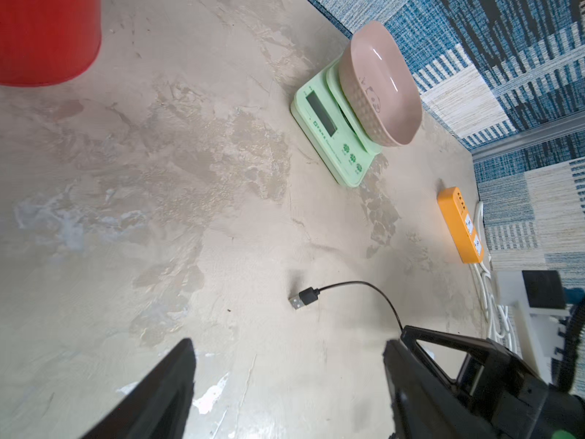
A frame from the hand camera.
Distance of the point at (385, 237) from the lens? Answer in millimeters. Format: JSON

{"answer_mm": 363}

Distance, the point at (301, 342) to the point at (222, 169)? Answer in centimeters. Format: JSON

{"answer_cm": 17.3}

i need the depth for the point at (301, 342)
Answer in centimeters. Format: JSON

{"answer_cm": 24.3}

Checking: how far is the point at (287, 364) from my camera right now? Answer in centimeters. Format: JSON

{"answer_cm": 23.0}

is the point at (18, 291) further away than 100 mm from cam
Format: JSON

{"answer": true}

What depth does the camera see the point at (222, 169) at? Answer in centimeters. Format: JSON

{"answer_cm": 22.1}

